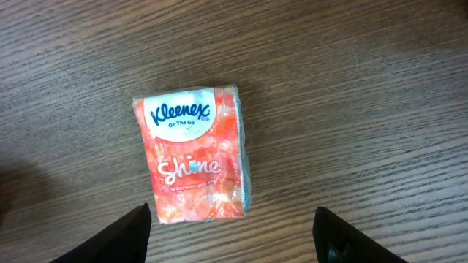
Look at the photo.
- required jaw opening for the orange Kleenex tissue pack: 2 inches
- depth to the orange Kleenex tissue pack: 5 inches
